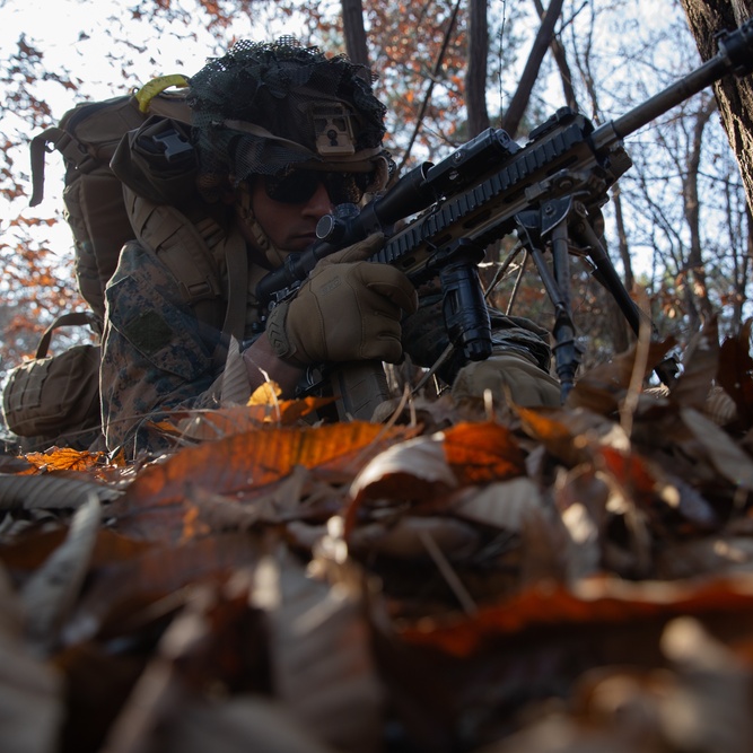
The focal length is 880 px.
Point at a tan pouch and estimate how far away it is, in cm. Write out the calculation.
Location: (54, 387)
Edges: (26, 436), (92, 318)
Span in the image = √((92 - 26)² + (436 - 318)²) = 135 px
Real span ≈ 20.0 cm
Distance = focal length × real span / span in the image = 880 × 20.0 / 135 = 130.4 cm
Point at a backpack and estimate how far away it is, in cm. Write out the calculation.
Location: (97, 252)
Edges: (43, 441), (121, 96)
Span in the image = √((121 - 43)² + (441 - 96)²) = 354 px
Real span ≈ 52.8 cm
Distance = focal length × real span / span in the image = 880 × 52.8 / 354 = 131.3 cm
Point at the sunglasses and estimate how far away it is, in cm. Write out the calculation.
Location: (311, 183)
Edges: (266, 187), (366, 182)
Span in the image = √((366 - 266)² + (187 - 182)²) = 100 px
Real span ≈ 13.7 cm
Distance = focal length × real span / span in the image = 880 × 13.7 / 100 = 120.6 cm
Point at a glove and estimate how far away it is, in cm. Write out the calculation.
Location: (344, 311)
Edges: (273, 348), (406, 278)
Span in the image = √((406 - 273)² + (348 - 278)²) = 150 px
Real span ≈ 17.5 cm
Distance = focal length × real span / span in the image = 880 × 17.5 / 150 = 102.7 cm
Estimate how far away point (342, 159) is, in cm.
119.3
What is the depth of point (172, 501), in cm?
52.5
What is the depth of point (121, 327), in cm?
115.4
